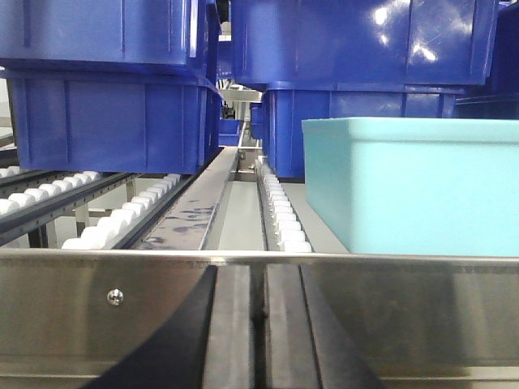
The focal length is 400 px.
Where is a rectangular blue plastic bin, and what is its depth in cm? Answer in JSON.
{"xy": [105, 121], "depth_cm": 68.6}
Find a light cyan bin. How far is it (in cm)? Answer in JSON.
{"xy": [399, 185], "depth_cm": 28.4}
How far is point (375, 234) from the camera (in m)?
0.293
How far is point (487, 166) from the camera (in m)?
0.284
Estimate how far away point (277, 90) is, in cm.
68.5
